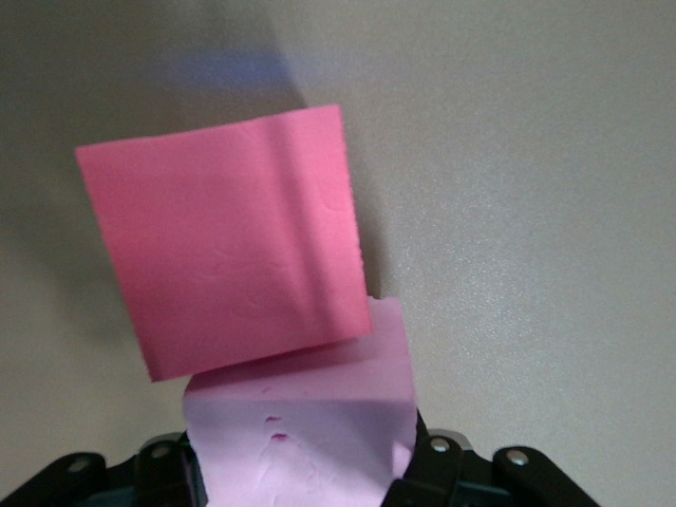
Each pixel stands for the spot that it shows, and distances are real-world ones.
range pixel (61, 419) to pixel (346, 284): 17.6 centimetres
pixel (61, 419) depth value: 19.5 centimetres
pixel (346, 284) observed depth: 10.8 centimetres
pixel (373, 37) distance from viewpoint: 14.8 centimetres
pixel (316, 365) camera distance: 11.7 centimetres
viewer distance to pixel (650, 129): 15.8 centimetres
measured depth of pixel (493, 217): 16.8 centimetres
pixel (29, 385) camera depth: 18.8 centimetres
